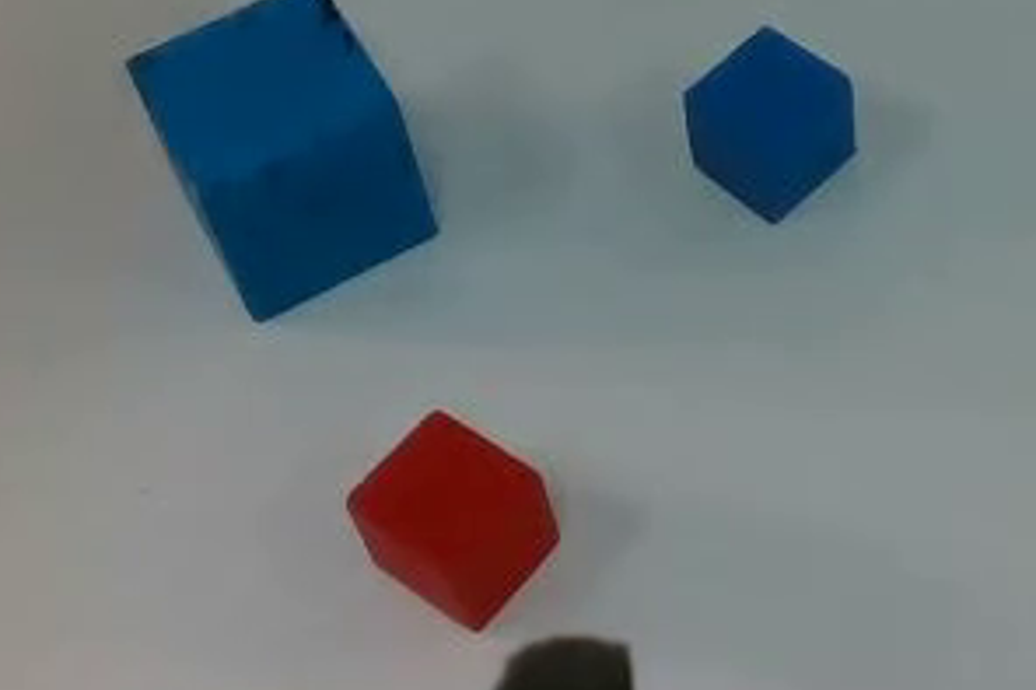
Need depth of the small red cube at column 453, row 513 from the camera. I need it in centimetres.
I'd say 43 cm.
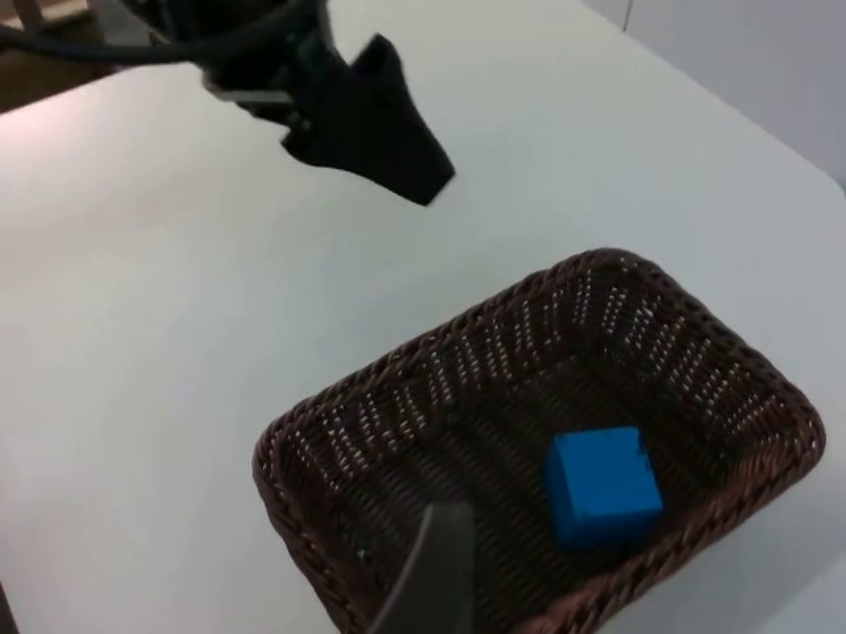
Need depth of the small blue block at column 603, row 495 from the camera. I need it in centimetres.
I'd say 44 cm.
